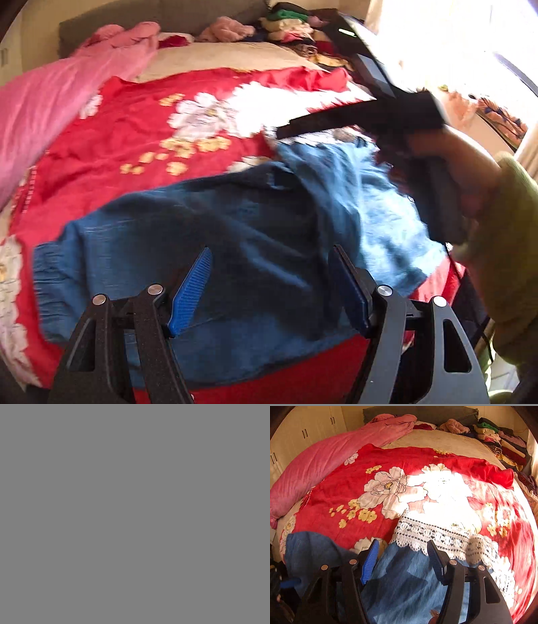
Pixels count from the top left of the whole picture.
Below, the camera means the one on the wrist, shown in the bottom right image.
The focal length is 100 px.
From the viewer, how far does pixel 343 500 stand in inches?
9.65

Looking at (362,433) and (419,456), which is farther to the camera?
(362,433)

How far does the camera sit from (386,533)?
17.8 cm

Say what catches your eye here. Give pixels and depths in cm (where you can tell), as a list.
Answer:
- grey headboard (421,412)
- white lace hem (437,538)
- pink quilt (320,459)
- blue denim garment (404,582): 10.9 cm

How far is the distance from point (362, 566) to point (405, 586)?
68mm

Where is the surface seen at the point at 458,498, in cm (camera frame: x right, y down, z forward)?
(12.9, -4.1, 21.3)

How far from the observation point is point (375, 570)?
11.9cm

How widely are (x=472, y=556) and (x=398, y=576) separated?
4.53 inches

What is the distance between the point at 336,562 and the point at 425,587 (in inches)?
5.65

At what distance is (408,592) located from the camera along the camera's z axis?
0.328ft

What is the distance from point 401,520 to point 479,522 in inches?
6.60

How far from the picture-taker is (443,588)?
10.2 cm

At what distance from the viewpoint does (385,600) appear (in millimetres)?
90

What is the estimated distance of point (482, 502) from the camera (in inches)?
8.20

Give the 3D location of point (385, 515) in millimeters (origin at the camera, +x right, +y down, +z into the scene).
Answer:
(-33, -3, 198)

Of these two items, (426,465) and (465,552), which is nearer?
(465,552)

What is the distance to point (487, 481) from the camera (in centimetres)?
25.7

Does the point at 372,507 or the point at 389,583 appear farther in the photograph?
the point at 372,507
